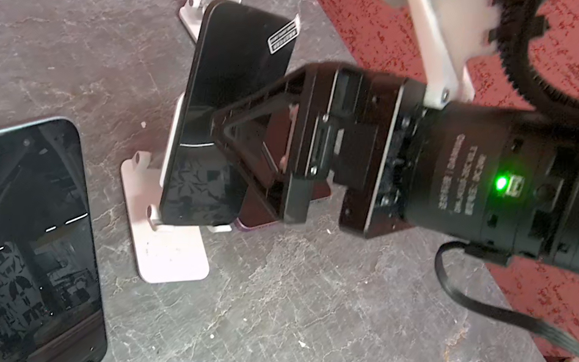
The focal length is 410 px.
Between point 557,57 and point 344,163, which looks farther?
point 557,57

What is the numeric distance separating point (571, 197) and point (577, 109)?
33 mm

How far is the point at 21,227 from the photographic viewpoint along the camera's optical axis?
165mm

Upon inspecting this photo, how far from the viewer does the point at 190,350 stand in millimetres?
306

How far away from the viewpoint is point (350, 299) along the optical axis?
0.45 m

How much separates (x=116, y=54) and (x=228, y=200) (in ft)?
0.71

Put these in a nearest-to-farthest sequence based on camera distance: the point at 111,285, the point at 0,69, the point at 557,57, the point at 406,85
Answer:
1. the point at 406,85
2. the point at 111,285
3. the point at 0,69
4. the point at 557,57

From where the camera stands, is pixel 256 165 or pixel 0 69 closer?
pixel 256 165

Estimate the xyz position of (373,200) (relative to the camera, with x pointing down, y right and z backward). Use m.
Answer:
(0.009, 0.033, -0.189)

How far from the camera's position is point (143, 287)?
30.6 centimetres

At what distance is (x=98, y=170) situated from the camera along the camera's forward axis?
1.090 feet

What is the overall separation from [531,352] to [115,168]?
586 millimetres

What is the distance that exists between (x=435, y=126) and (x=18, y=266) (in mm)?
198

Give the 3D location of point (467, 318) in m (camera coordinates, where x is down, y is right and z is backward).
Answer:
(0.163, 0.210, -0.571)

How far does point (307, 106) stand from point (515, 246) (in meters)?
0.10

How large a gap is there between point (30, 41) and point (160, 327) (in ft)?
0.91

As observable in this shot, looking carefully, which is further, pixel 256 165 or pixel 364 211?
pixel 256 165

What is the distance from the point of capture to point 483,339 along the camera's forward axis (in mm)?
570

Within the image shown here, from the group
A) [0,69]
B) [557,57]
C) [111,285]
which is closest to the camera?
[111,285]

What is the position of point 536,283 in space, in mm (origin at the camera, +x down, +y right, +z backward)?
(144, 343, -700)

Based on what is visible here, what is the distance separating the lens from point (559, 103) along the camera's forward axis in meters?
0.19

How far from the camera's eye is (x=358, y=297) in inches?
18.20

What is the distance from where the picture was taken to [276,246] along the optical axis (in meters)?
0.42
